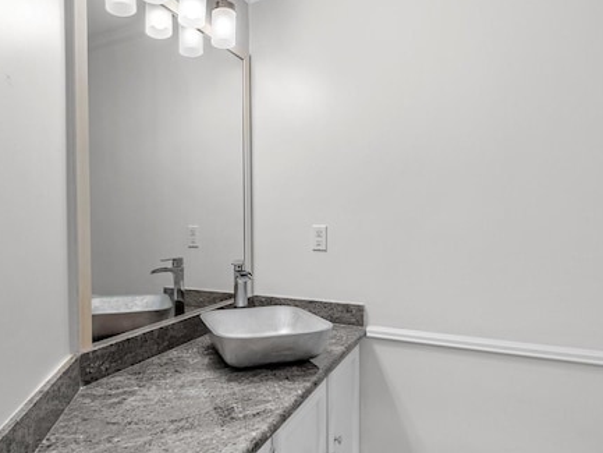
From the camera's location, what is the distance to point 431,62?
69.3 inches

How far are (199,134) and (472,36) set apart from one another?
1.16 metres

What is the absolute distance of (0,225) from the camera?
0.70 metres

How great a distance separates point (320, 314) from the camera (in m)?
1.94

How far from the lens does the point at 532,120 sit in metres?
1.64

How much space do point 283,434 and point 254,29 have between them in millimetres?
1813

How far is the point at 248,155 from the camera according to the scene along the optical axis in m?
2.02

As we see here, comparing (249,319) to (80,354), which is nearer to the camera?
(80,354)

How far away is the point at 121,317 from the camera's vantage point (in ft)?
4.21

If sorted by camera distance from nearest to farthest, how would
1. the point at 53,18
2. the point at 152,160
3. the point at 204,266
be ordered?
the point at 53,18 → the point at 152,160 → the point at 204,266

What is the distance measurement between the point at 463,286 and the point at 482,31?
1.00 meters

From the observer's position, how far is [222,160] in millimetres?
1873

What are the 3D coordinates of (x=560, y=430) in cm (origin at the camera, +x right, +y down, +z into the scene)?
(92, 74, 165)

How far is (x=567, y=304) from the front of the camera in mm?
1625

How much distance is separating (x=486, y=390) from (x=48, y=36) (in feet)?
6.22

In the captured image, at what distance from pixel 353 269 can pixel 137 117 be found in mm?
1114

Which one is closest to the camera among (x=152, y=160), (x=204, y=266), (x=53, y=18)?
(x=53, y=18)

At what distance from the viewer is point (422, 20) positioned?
1768 mm

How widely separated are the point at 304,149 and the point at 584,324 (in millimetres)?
1254

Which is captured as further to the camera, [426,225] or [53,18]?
[426,225]

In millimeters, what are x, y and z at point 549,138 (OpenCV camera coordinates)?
(885, -321, 1623)

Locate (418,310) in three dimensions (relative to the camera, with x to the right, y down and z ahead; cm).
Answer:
(47, 35, 181)
